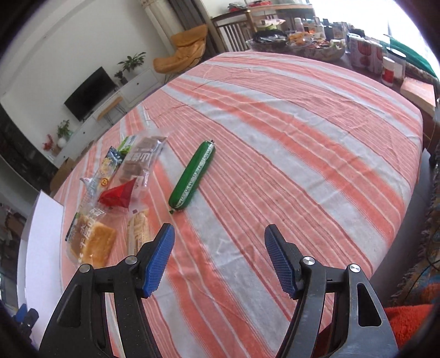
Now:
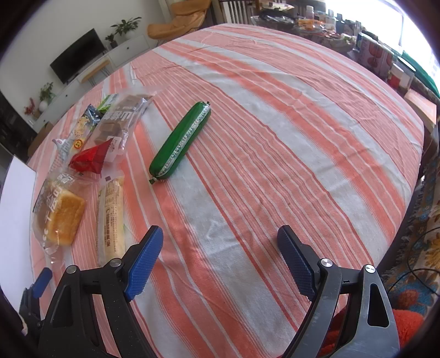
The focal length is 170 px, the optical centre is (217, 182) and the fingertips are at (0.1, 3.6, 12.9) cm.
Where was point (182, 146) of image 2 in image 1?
[193, 181]
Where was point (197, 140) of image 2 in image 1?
[206, 175]
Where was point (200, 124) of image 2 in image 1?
[206, 161]
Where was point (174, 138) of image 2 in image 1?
[187, 174]
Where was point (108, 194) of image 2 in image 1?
[136, 223]
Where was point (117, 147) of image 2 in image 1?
[141, 184]
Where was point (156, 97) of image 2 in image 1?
[169, 137]
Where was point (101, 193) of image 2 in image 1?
[130, 223]
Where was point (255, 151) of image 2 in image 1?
[253, 178]
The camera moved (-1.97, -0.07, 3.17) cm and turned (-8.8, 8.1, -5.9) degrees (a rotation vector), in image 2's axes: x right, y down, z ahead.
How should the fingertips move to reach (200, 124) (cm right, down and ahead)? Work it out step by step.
Match in image 1: (206, 161)
Lens distortion: too large to triangulate
Depth ≈ 16.5 cm
Right of the camera ≈ -1.8 cm
Down from the camera ≈ -5.8 cm
Offset = (right, down, depth) − fingertips = (-1.8, -5.8, 16.5) − (0.1, 3.6, 12.9) = (-1.9, -9.4, 3.6) cm
Between the fingers? no
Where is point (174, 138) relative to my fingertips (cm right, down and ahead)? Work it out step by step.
Match in image 1: (187, 174)
Lens distortion: too large to triangulate
Depth ≈ 15.3 cm
Right of the camera ≈ -4.1 cm
Down from the camera ≈ -4.2 cm
Offset = (right, down, depth) − fingertips = (-4.1, -4.2, 15.3) − (0.1, 3.6, 12.9) = (-4.2, -7.8, 2.4) cm
Between the fingers? no
